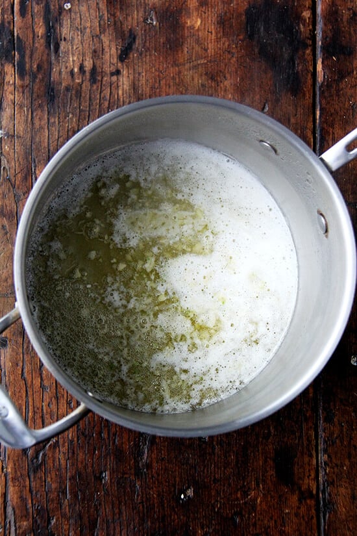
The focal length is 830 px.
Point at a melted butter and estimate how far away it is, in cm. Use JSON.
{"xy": [161, 278], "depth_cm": 59.9}
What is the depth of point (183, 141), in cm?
60.3
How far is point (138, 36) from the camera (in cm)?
61.6
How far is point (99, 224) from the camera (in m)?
0.596
